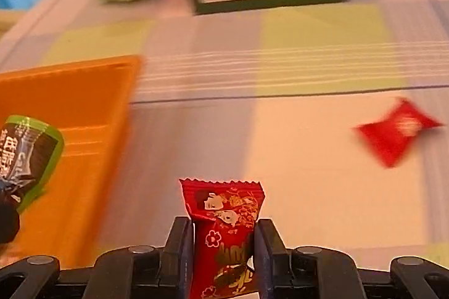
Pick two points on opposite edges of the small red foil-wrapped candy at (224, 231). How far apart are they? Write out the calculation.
Real span ≈ 3.8 cm
Opposite edges: (221, 181), (228, 298)
Span in the image = √((228 - 221)² + (298 - 181)²) = 117 px
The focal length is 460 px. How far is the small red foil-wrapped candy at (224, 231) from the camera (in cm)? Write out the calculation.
Distance = focal length × real span / span in the image = 460 × 3.8 / 117 = 14.9 cm
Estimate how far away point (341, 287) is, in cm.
8.0
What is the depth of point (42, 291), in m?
0.078
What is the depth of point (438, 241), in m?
0.298
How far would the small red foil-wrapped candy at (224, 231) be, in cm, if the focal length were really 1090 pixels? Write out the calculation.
Distance = focal length × real span / span in the image = 1090 × 3.8 / 117 = 35.4 cm
